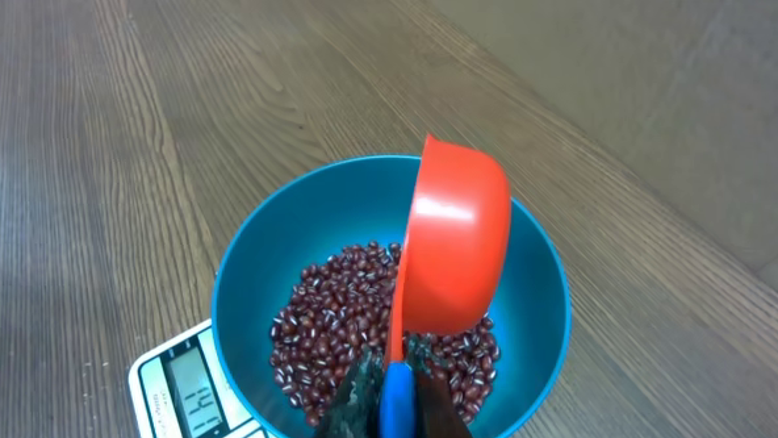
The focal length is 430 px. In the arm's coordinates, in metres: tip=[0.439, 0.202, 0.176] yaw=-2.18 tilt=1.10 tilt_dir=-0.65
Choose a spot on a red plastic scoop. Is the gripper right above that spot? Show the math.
Red plastic scoop: pixel (456, 236)
Spot straight below the gripper: below the picture
Gap right in the picture: about 0.013 m
Gap up in the picture: about 0.036 m
Picture right, in the arm's axes = (cos(yaw), sin(yaw)) = (cos(-2.18), sin(-2.18)) = (-0.572, -0.820)
Picture up, in the arm's axes = (-sin(yaw), cos(yaw)) = (0.820, -0.572)
Move = gap right * picture right + gap up * picture up = 0.013 * (-0.572, -0.820) + 0.036 * (0.820, -0.572) = (0.022, -0.031) m
New position = tip + move = (0.439, 0.202) + (0.022, -0.031) = (0.461, 0.171) m
Length of the move = sqrt(0.022^2 + (-0.031)^2) = 0.038 m
Lined up (within 0.02 m)? 0.038 >= 0.02, so no
